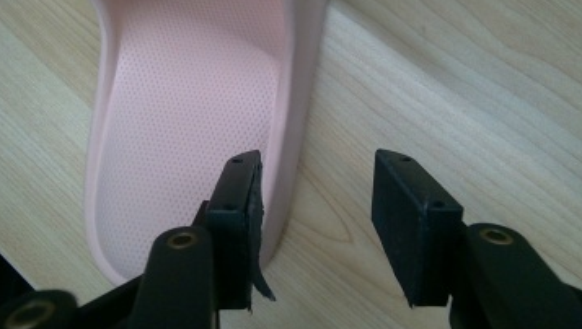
Prompt: What distance is the spot at pixel column 504, row 83 from the camera at? A rough figure will do. Say it as you would aloud.
Response: Seven inches

Prompt: camera to the spot at pixel column 51, row 4 distance pls
A rough figure will do. Say it as you would aloud.
Response: Seven inches

Prompt: The spot at pixel column 274, row 152 vs the spot at pixel column 339, row 204, which is nearer the lens?
Response: The spot at pixel column 274, row 152

Prompt: Estimate the camera's range to the spot at pixel column 338, row 248. A rough figure will do. Say it as you would aloud.
Response: Seven inches

Prompt: Depth estimate for the spot at pixel column 506, row 171, please. A rough figure will do. Say it as you would aloud.
Response: Six inches

Prompt: Distance between the spot at pixel column 339, row 204 and the spot at pixel column 51, row 4 please
A rough figure will do. Say it as you would aloud.
Response: Seven inches

Prompt: The spot at pixel column 74, row 147 and the spot at pixel column 274, row 152: distance? A rough figure will do. Say it as you would aloud.
Response: Four inches

Prompt: Is the separation between the spot at pixel column 74, row 147 and the camera under 4 inches? Answer yes or no.
Response: No

